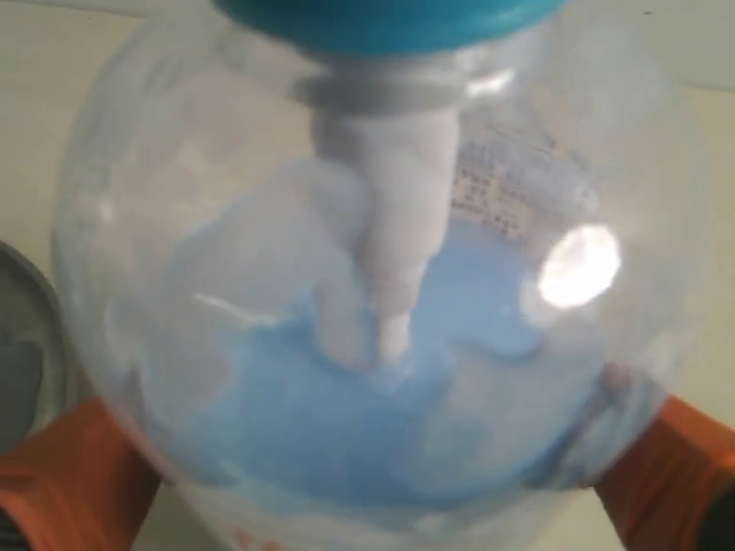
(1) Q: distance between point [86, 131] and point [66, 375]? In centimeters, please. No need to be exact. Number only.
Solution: 17
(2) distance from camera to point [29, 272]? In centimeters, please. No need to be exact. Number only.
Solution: 26
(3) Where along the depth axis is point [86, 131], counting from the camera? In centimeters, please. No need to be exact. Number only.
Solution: 34
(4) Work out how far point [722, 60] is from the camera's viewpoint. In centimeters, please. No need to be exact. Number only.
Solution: 34
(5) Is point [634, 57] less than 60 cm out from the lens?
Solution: Yes.
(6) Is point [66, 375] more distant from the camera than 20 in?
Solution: No.
